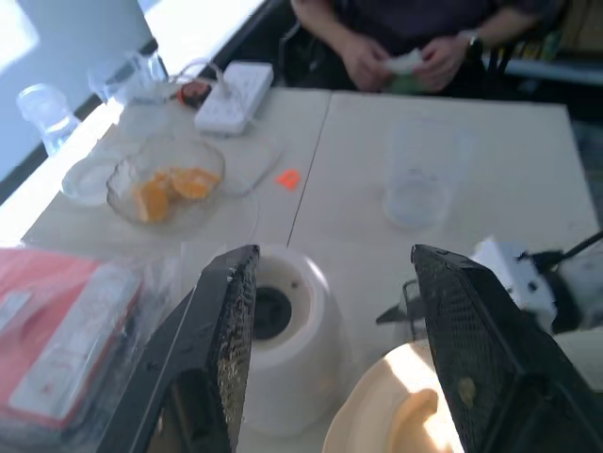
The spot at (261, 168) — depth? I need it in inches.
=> 22.2 in.
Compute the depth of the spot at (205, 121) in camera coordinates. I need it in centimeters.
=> I'd say 60.5 cm.
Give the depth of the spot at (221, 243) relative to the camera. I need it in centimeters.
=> Roughly 48.6 cm from the viewpoint.
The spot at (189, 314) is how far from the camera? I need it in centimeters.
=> I'd estimate 6.6 cm.
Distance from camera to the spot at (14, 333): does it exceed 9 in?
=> yep
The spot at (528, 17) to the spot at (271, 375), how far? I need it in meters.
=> My estimate is 0.945 m.
